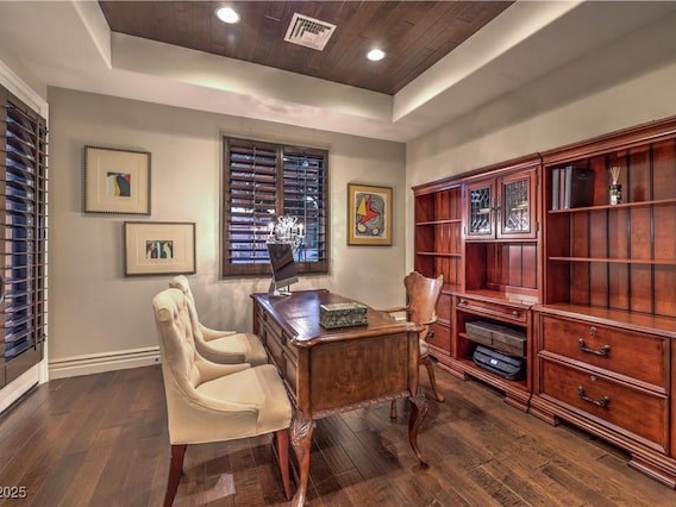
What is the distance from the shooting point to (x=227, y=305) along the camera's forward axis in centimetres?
375

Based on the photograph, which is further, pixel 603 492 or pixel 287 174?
pixel 287 174

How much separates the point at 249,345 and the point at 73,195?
2299 millimetres

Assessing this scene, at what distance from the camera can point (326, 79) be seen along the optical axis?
356 centimetres

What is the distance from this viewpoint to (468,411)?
8.41 feet

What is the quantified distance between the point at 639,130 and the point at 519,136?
1.17 metres

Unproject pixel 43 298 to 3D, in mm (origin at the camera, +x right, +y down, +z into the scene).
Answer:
(-2591, 393, 2934)

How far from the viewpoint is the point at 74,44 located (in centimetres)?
248

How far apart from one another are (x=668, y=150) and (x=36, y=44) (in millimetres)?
4481

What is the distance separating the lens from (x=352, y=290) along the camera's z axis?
4.39 metres

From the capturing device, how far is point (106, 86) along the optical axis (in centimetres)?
310

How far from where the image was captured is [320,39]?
9.33 ft

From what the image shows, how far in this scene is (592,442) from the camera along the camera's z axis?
2149mm

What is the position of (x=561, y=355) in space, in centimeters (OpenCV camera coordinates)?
(160, 73, 236)

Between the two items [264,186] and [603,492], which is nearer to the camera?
[603,492]

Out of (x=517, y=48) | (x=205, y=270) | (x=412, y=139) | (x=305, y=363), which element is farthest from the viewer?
(x=412, y=139)

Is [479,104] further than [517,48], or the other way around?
[479,104]

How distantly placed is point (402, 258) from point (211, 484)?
3.54m

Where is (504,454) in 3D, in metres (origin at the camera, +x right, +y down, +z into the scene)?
(1.02, 1.24, 2.03)

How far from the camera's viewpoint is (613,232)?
242 centimetres

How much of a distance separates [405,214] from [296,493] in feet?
12.2

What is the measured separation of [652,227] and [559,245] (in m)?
0.57

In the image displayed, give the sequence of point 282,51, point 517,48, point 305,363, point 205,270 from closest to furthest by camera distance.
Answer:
point 305,363 → point 517,48 → point 282,51 → point 205,270
